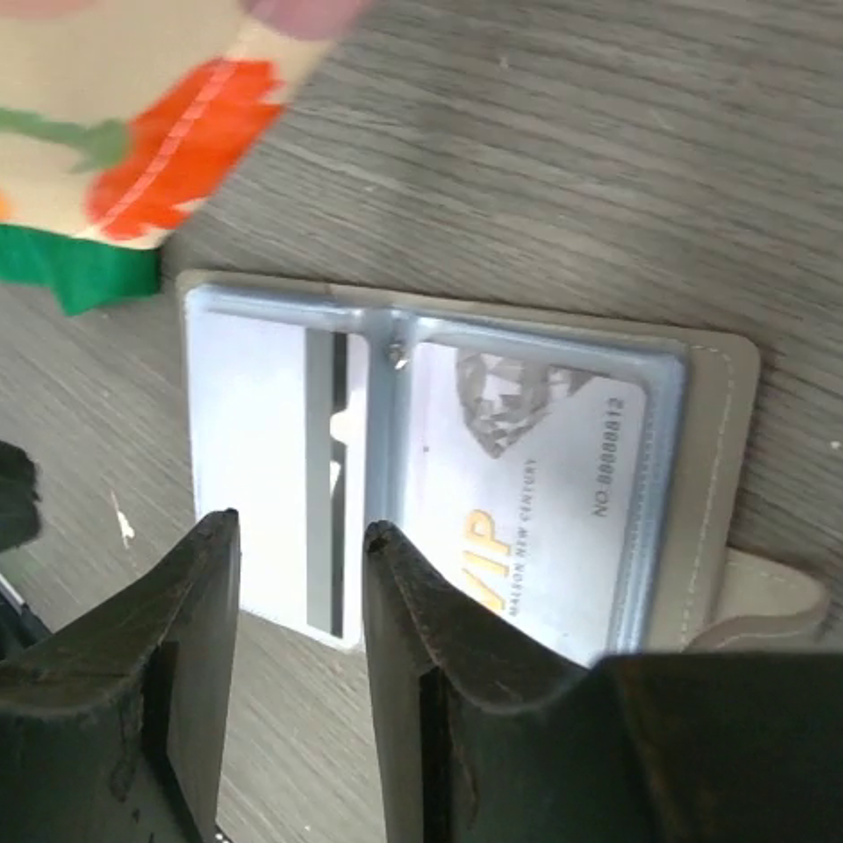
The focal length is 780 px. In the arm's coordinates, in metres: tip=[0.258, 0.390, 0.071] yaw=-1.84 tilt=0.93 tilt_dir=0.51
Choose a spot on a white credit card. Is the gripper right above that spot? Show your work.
White credit card: pixel (526, 429)
Spot straight below the gripper: (433, 480)
Gap right in the image ≈ 0.022 m
Gap up in the image ≈ 0.017 m
Image right, in the arm's axes = (cos(yaw), sin(yaw)) = (cos(-1.84), sin(-1.84)) = (-0.266, -0.964)
Image up, in the arm's axes = (-sin(yaw), cos(yaw)) = (0.964, -0.266)
Move = gap right × image right + gap up × image up = 0.022 × (-0.266, -0.964) + 0.017 × (0.964, -0.266) = (0.011, -0.026) m
Target = tip + move = (0.258, 0.390) + (0.011, -0.026) = (0.269, 0.364) m
Length of the move = √(0.011² + (-0.026)²) = 0.028 m
Lined up (within 0.02 m)? 0.028 ≥ 0.02, so no
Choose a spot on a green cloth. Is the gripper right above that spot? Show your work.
Green cloth: pixel (97, 273)
Spot straight below the gripper: (433, 480)
Gap right in the image ≈ -0.124 m
Gap up in the image ≈ 0.044 m
Image right, in the arm's axes = (cos(yaw), sin(yaw)) = (cos(-1.84), sin(-1.84)) = (-0.266, -0.964)
Image up, in the arm's axes = (-sin(yaw), cos(yaw)) = (0.964, -0.266)
Move = gap right × image right + gap up × image up = -0.124 × (-0.266, -0.964) + 0.044 × (0.964, -0.266) = (0.075, 0.108) m
Target = tip + move = (0.258, 0.390) + (0.075, 0.108) = (0.333, 0.498) m
Length of the move = √(0.075² + 0.108²) = 0.131 m
Lined up (within 0.02 m)? 0.131 ≥ 0.02, so no
